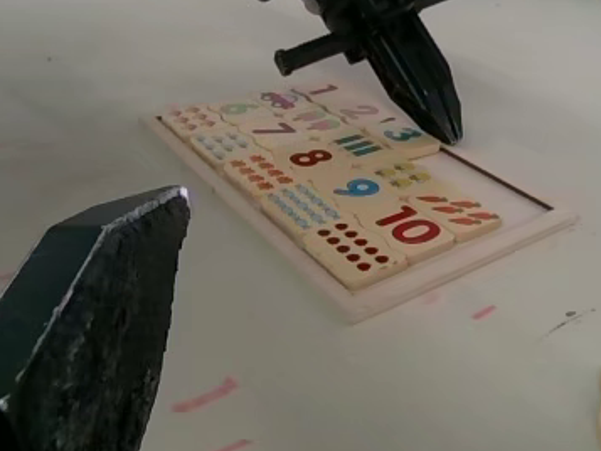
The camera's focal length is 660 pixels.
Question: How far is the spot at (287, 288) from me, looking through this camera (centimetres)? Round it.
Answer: Approximately 24 centimetres

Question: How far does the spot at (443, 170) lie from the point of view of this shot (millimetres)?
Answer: Approximately 320 millimetres

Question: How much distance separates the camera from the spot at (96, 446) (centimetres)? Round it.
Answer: Approximately 7 centimetres

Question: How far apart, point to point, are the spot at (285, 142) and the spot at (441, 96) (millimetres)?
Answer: Approximately 89 millimetres

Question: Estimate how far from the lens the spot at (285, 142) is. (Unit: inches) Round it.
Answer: Approximately 13 inches

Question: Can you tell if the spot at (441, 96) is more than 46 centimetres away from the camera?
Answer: No

